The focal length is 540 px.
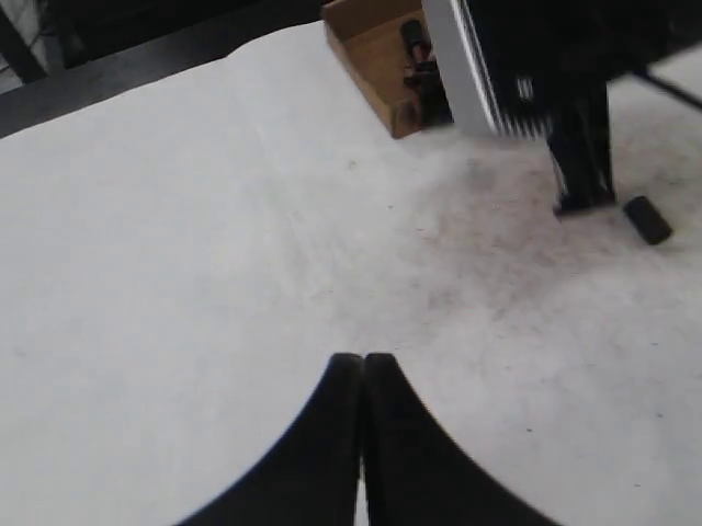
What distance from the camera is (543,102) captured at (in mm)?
234

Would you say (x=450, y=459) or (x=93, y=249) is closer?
(x=450, y=459)

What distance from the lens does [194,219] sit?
0.431 metres

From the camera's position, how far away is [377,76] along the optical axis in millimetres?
498

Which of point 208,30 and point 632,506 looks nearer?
point 632,506

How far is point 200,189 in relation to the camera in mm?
448

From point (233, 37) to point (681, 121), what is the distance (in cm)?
41.5

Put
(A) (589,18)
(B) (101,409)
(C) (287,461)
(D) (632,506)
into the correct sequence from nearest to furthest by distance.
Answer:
(C) (287,461) → (A) (589,18) → (D) (632,506) → (B) (101,409)

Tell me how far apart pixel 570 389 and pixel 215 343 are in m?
0.233

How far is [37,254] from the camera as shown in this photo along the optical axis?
0.426 m

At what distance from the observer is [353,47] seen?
52.2 cm

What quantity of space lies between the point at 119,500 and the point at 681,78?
53.0cm

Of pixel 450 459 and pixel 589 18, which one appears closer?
pixel 450 459

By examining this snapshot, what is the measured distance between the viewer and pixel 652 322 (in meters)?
0.356

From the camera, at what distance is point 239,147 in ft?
1.538

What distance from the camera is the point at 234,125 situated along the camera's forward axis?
48.3cm

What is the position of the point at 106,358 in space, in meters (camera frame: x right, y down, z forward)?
(-0.168, 0.082, 0.374)

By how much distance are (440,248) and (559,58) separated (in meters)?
0.197

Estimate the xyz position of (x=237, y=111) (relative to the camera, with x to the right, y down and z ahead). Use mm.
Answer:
(-104, -117, 493)

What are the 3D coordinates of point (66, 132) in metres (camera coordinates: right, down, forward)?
(-0.261, -0.098, 0.499)

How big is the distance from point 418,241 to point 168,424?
210 mm

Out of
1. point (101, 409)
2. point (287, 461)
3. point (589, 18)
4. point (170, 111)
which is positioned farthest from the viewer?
point (170, 111)

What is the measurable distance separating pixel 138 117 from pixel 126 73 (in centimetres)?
7.0
